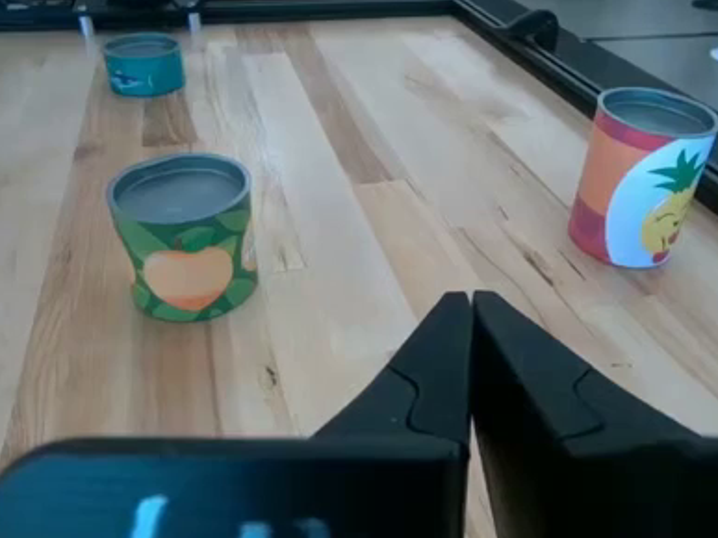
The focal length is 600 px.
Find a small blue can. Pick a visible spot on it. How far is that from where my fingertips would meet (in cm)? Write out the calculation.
Where the fingertips would meet: at (464, 322), depth ≈ 10.9 cm
Small blue can: at (141, 56), depth ≈ 49.4 cm
Forward = object depth - fingertip depth = 49.4 - 10.9 = 38.5 cm
Right of the fingertips ≈ -23.0 cm
Down from the fingertips ≈ -15.5 cm
Total distance = sqrt(forward^2 + right^2 + down^2) = sqrt(38.5^2 + (-23.0)^2 + (-15.5)^2) = 47.4 cm
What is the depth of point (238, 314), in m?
0.297
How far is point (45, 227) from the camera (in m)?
0.345
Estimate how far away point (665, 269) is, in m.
0.348
